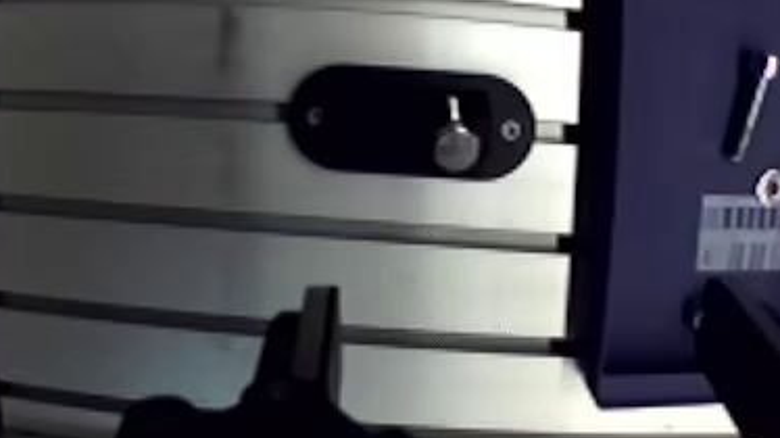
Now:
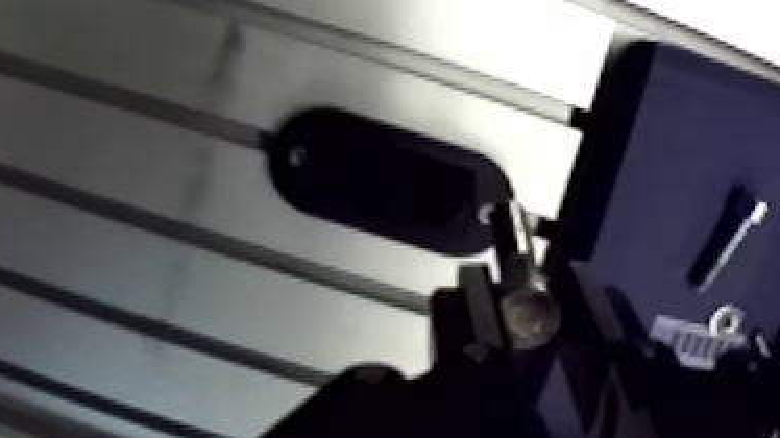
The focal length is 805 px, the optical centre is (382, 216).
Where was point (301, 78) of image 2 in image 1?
[303, 43]
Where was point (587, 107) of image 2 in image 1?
[578, 7]
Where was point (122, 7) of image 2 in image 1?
[121, 20]
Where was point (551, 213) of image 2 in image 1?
[572, 117]
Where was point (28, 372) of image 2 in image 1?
[106, 397]
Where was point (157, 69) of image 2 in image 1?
[166, 69]
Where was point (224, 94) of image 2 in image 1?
[233, 77]
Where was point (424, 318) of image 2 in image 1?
[476, 249]
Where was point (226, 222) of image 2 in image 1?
[264, 199]
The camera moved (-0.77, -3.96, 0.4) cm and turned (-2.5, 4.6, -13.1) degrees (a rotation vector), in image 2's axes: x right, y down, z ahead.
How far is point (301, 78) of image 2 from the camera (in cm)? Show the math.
Same point in image 1: (303, 43)
Lens distortion: small
Without the rotation = (303, 43) rotated by (2.5, -4.6, 13.1) degrees = (283, -17)
Parallax in y = -17 - 78 = -95 px
Pixels from centre = -17 - 216 = -233 px
Depth = (focal length * move down - pixels from centre * move ahead) / parallax = (805 * (-3.96) - (-233) * 0.4) / (-95) = (-3187.8 - (-93.2)) / (-95) = -3094.6 / (-95) = 32.6 cm
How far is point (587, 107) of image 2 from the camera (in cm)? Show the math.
Same point in image 1: (578, 7)
Lens distortion: too large to triangulate
Depth by eye: about 32.7 cm
